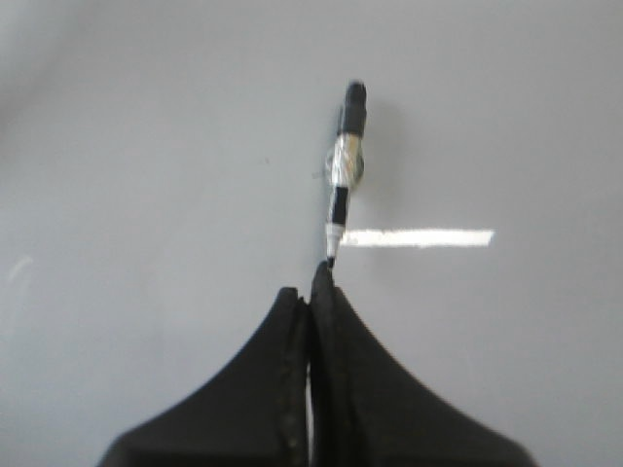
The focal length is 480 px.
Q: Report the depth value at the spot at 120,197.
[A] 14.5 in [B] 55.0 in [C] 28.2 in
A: [A] 14.5 in
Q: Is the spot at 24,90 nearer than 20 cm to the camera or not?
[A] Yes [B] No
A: [B] No
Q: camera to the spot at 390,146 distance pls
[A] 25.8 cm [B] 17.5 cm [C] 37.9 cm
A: [C] 37.9 cm
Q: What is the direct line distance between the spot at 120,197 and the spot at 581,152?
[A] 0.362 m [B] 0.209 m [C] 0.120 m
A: [A] 0.362 m
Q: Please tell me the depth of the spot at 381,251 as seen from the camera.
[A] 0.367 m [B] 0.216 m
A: [A] 0.367 m
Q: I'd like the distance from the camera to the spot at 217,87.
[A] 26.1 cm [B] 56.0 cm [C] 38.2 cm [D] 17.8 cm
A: [C] 38.2 cm
